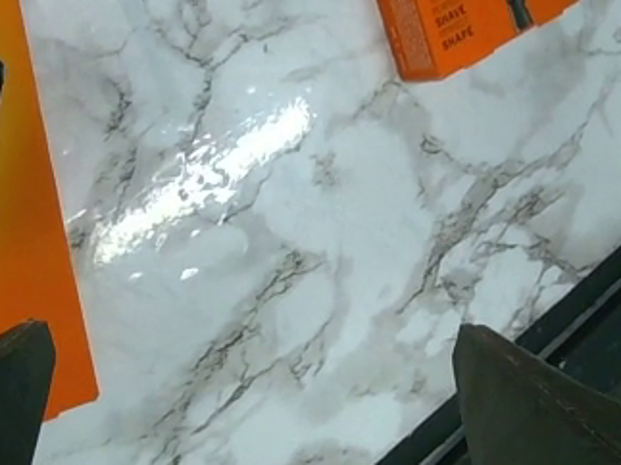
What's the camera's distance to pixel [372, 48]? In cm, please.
33.3 centimetres
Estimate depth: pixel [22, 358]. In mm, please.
132 millimetres
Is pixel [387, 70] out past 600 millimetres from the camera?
no
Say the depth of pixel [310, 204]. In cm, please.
32.4 centimetres
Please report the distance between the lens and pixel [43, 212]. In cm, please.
23.7 centimetres
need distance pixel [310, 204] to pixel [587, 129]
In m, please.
0.188 metres
